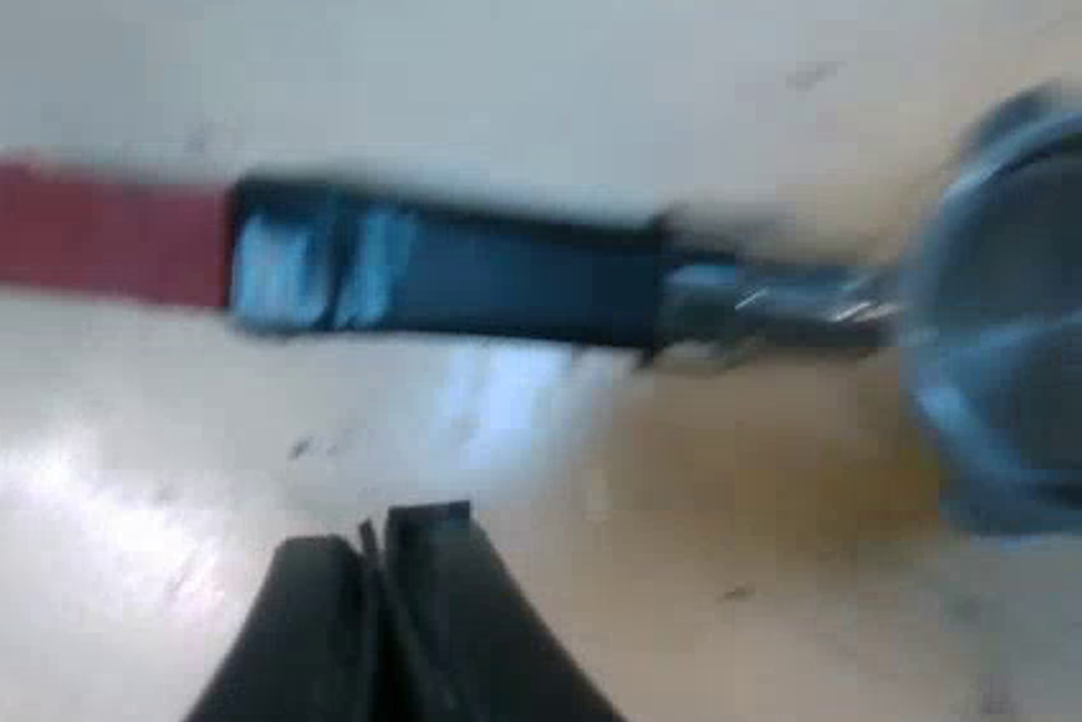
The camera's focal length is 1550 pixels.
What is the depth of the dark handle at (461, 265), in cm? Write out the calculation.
Real size ≈ 6.7 cm
Opposite edges: (235, 254), (661, 276)
Size in the image = √((661 - 235)² + (276 - 254)²) = 427 px
Depth = focal length · real size / size in the image = 1550 · 6.7 / 427 = 24.3 cm
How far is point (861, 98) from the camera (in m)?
0.26
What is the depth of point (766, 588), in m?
0.26
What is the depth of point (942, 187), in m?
0.25
